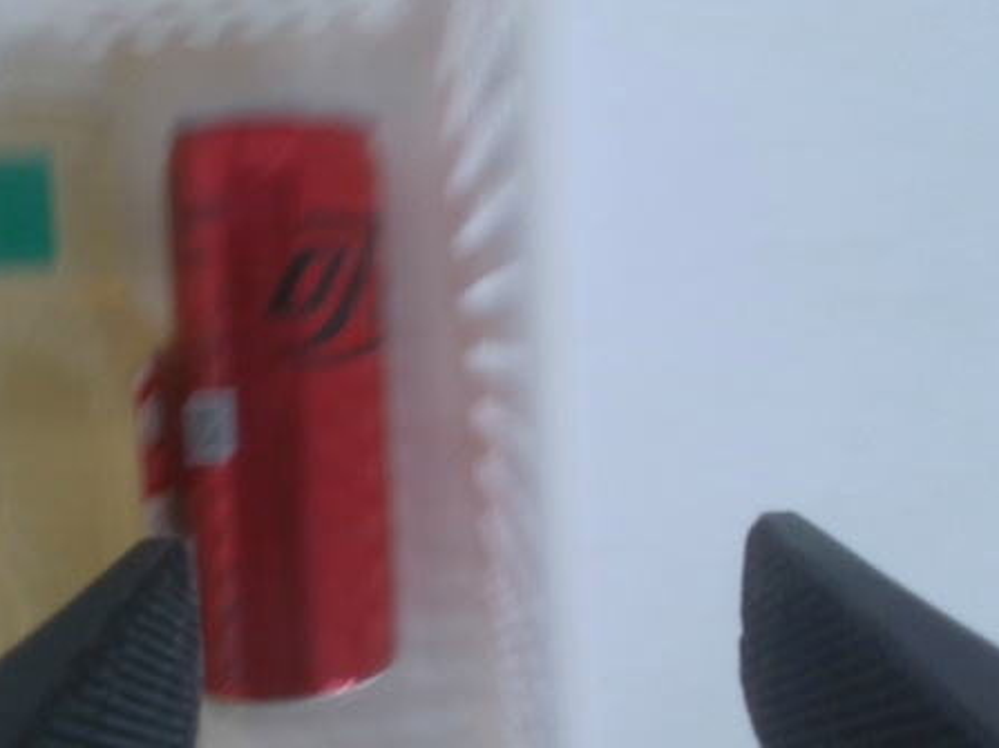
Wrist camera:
Lining my fingers up with the yellow tea bottle near <12, 425> takes a sideways move of 101 mm left.
Along the camera's viewing axis, the red can near <284, 403> is 232 mm out.
The along-axis distance from the fingertips to the yellow tea bottle near <12, 425> works out to 104 mm.
The arm's lateral step to align the jaws with the red can near <284, 403> is 42 mm left.
